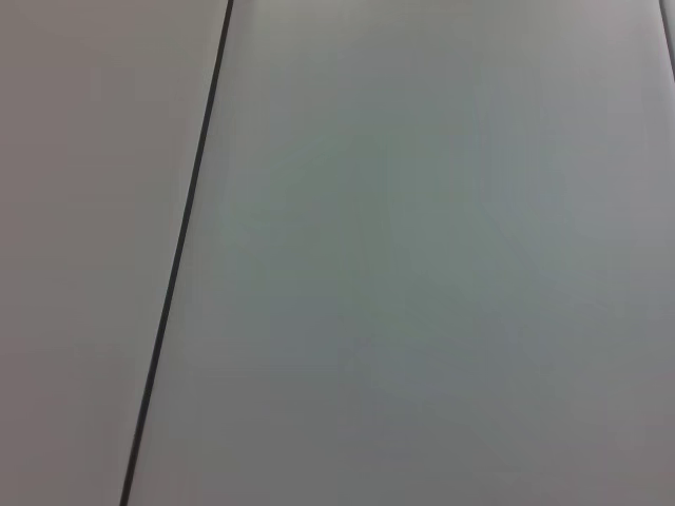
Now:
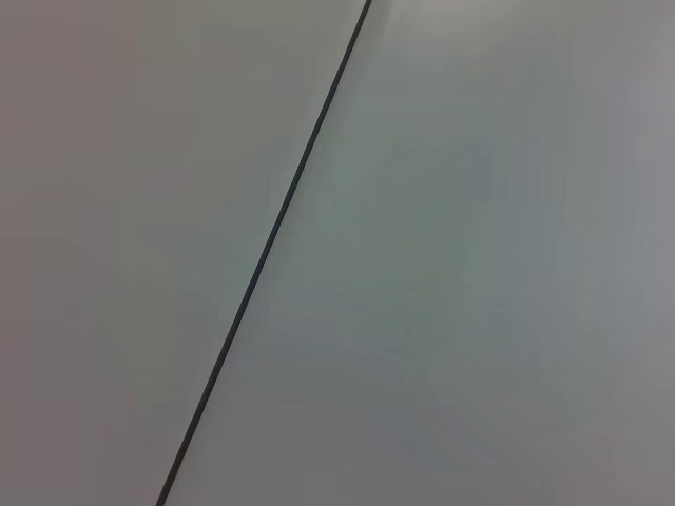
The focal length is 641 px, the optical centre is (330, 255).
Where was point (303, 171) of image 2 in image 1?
[194, 189]
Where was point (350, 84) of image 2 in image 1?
[226, 91]
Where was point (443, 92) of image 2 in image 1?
[321, 81]
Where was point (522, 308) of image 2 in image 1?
[439, 282]
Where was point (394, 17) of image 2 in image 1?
[257, 14]
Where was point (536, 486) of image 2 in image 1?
[485, 455]
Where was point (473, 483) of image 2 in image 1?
[424, 467]
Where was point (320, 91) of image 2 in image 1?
[195, 103]
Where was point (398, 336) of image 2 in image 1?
[323, 338]
